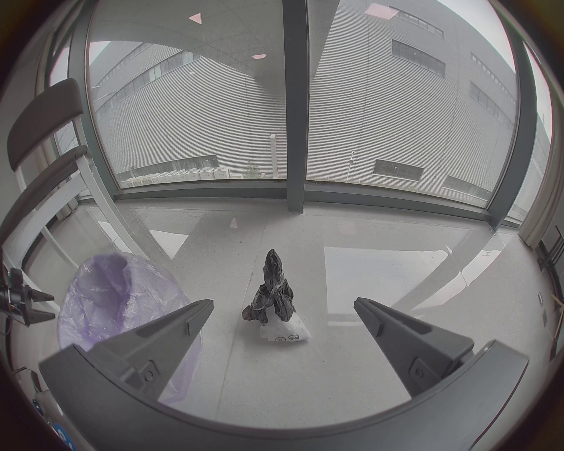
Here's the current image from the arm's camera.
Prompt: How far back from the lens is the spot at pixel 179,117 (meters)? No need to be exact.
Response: 0.54 m

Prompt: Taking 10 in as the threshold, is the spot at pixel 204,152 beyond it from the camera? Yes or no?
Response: yes

